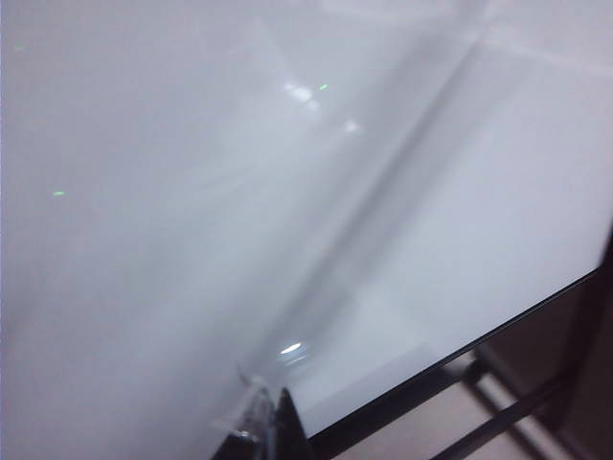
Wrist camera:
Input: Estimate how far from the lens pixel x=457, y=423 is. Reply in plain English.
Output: In this image, the depth of pixel x=457, y=423 is roughly 1233 millimeters.
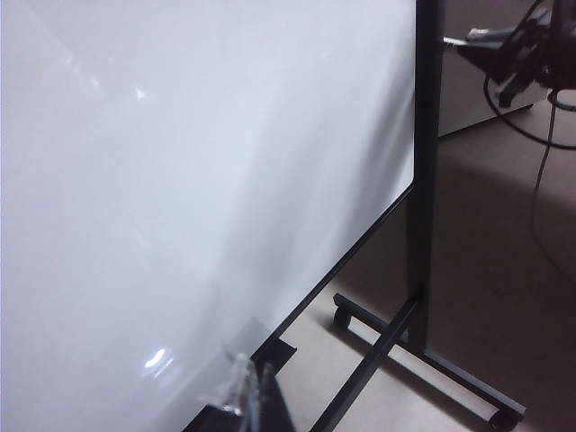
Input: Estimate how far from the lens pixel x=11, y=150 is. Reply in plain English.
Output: In this image, the depth of pixel x=11, y=150 is roughly 214 millimeters.
